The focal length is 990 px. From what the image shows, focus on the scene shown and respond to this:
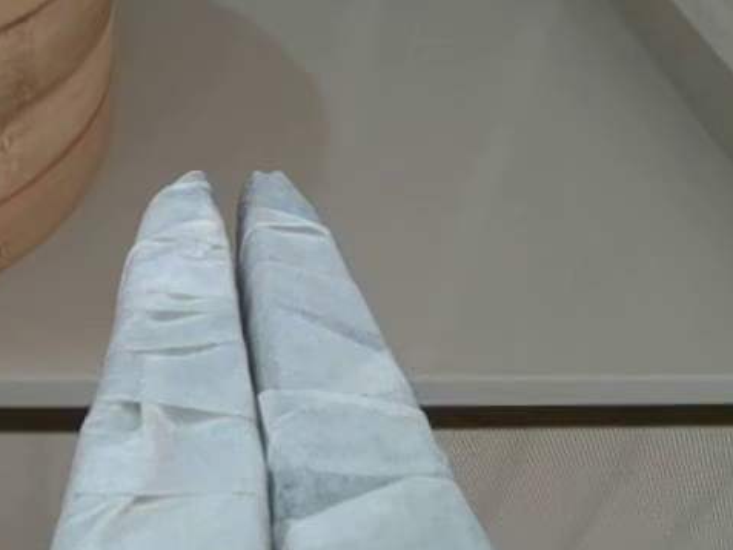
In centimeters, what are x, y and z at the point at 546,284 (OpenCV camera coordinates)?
(6.2, 0.3, 38.6)

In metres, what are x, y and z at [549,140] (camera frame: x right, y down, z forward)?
(0.073, -0.057, 0.443)

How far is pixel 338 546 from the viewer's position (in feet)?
0.27

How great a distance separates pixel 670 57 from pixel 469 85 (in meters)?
0.10

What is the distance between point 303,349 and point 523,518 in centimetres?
32.8

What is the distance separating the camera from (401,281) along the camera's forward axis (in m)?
0.37

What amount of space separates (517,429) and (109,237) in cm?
15.9

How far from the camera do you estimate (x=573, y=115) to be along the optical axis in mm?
457

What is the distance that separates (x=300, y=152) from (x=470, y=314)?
0.10 meters

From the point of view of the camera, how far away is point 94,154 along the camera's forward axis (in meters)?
0.36

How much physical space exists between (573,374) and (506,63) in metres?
0.17

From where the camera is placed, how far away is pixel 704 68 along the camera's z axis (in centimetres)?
47.1

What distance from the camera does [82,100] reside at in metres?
0.33

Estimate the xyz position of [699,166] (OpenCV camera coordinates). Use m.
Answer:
(0.133, -0.045, 0.448)

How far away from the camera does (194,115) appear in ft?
1.36

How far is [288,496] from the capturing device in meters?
0.09

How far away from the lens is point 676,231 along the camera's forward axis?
1.375 ft
